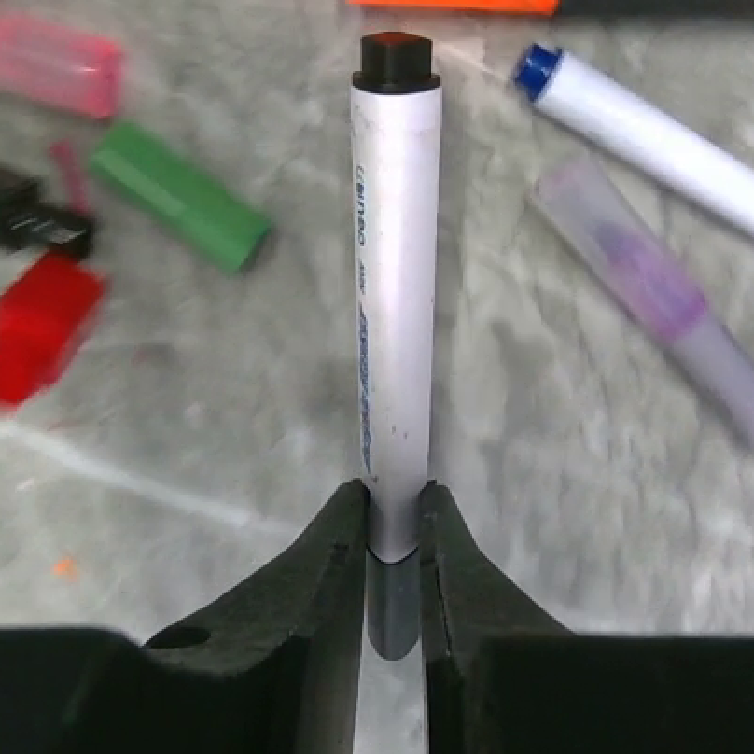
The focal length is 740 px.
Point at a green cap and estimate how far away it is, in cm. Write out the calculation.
Pixel: (133, 161)
Edges: (103, 140), (255, 251)
Size in the image = √((255 - 103)² + (251 - 140)²) = 188 px
Physical size ≈ 3.1 cm
Distance from the camera = focal length × physical size / size in the image = 740 × 3.1 / 188 = 12.2 cm
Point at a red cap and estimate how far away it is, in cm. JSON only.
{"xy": [38, 325], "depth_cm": 11.5}
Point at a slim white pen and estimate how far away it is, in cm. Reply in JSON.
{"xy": [577, 198], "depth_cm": 13.0}
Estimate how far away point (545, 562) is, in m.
0.177
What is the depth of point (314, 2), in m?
0.121
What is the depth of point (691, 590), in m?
0.183
